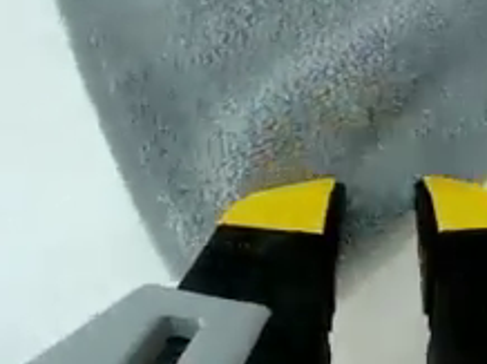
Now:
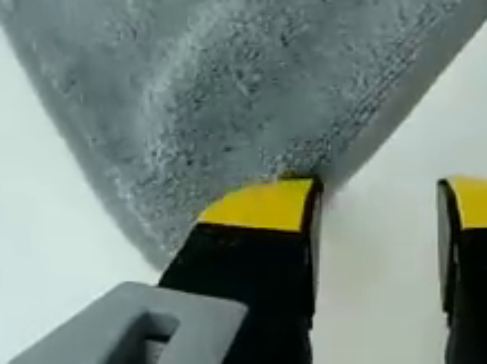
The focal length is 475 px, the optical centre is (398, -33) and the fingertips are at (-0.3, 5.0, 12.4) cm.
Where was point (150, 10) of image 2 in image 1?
[233, 40]
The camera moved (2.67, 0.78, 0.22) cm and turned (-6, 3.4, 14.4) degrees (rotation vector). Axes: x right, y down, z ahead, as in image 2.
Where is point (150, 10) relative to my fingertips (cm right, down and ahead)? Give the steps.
In image 1: (233, 40)
Lens distortion: too large to triangulate
Estimated depth ≈ 14.4 cm
Right of the camera ≈ -8.3 cm
Down from the camera ≈ 1.4 cm
Offset = (right, down, depth) − fingertips = (-8.3, 1.4, 14.4) − (-0.3, 5.0, 12.4) = (-8.0, -3.6, 2.0) cm
Between the fingers? no
